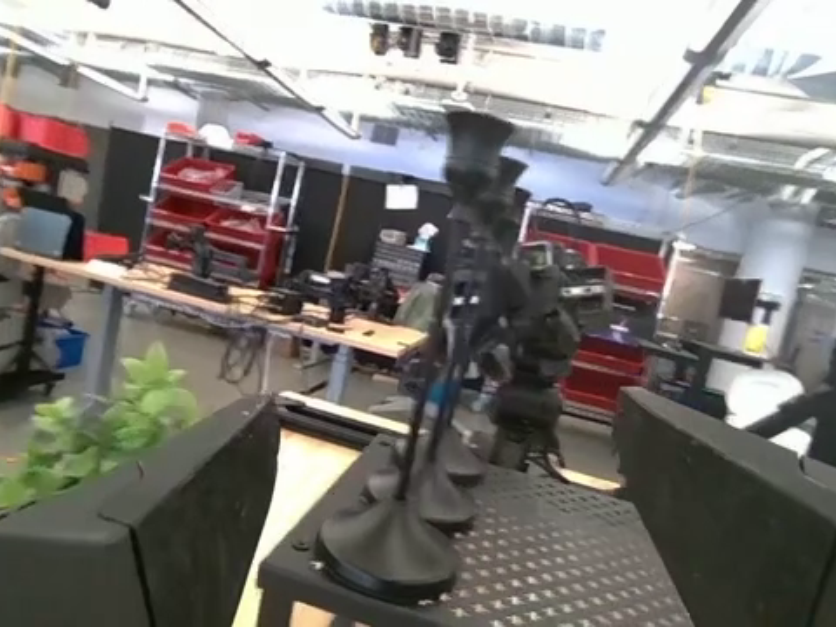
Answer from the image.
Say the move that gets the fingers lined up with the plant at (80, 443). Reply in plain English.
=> 21.0 centimetres left and 13.7 centimetres down, then it's aligned.
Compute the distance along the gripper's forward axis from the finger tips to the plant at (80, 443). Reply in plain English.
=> Still 20.4 centimetres.
